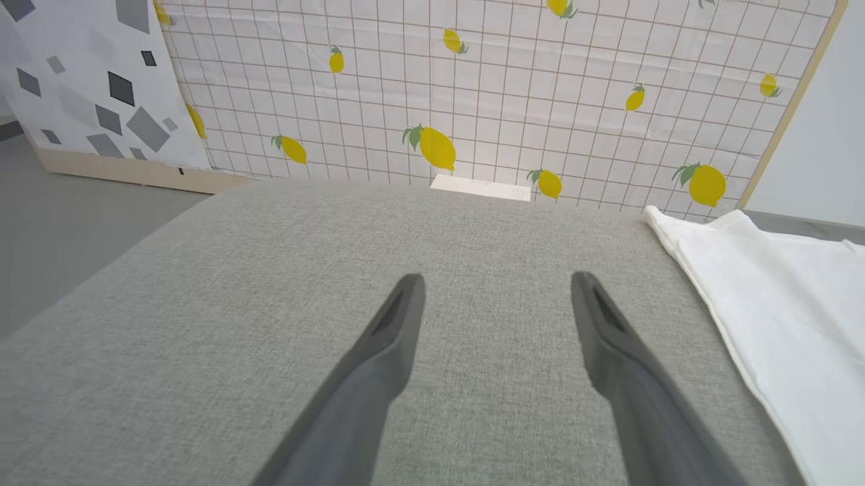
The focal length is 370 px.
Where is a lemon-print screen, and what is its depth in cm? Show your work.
Position in the image: (491, 75)
Edge pixels: (196, 110), (792, 110)
Apparent span = 792 − 196 = 596 px
True span ≈ 126.3 cm
Depth = focal length × true span ÷ apparent span = 370 × 126.3 ÷ 596 = 78.4 cm
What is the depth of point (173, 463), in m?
0.139
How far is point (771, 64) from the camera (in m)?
0.650
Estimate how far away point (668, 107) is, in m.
0.715
